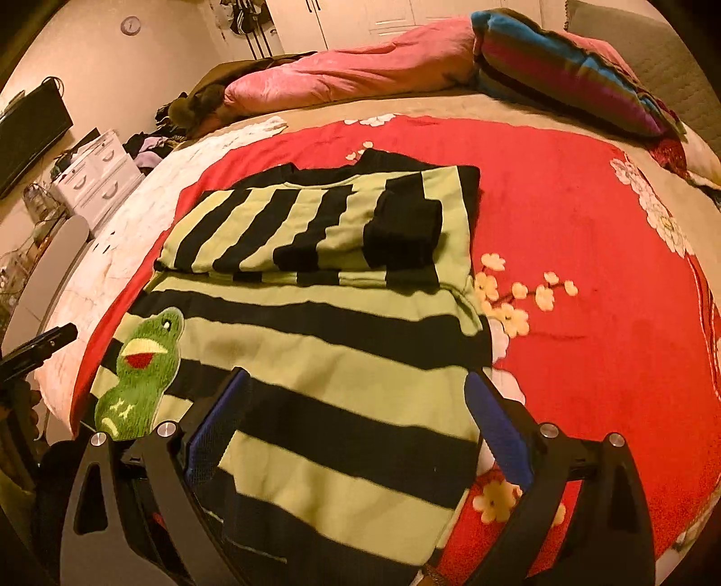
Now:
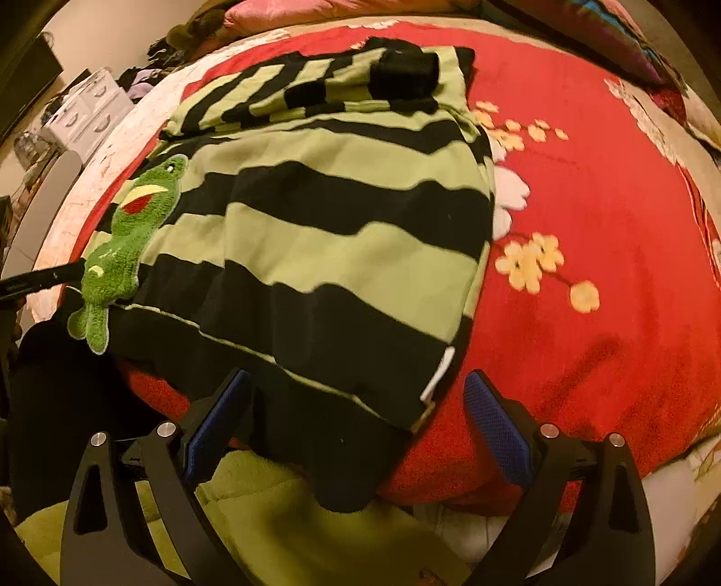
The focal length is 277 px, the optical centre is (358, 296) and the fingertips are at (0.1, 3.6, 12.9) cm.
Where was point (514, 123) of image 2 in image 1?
[521, 287]
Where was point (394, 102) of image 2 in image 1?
[391, 275]
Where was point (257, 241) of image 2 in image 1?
[262, 471]
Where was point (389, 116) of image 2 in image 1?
[386, 297]
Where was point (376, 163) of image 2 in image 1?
[370, 389]
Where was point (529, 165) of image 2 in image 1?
[532, 359]
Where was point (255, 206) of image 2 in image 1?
[255, 432]
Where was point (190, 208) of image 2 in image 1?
[192, 389]
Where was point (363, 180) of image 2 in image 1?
[357, 410]
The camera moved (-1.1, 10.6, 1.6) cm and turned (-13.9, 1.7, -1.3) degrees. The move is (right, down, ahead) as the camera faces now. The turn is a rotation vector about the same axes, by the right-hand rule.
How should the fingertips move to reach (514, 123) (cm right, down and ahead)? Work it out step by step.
Same point in image 1: (521, 287)
Lens distortion: too large to triangulate
Estimated depth ≈ 19.0 cm
Right of the camera ≈ 14.6 cm
Down from the camera ≈ -16.1 cm
Offset = (right, down, depth) - fingertips = (14.6, -16.1, 19.0) - (0.1, 3.6, 12.9) = (14.5, -19.7, 6.1) cm
Between the fingers? no
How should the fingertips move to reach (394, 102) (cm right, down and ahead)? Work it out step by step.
Same point in image 1: (391, 275)
Lens distortion: too large to triangulate
Estimated depth ≈ 20.5 cm
Right of the camera ≈ 3.3 cm
Down from the camera ≈ -17.7 cm
Offset = (right, down, depth) - fingertips = (3.3, -17.7, 20.5) - (0.1, 3.6, 12.9) = (3.2, -21.3, 7.6) cm
Between the fingers? no
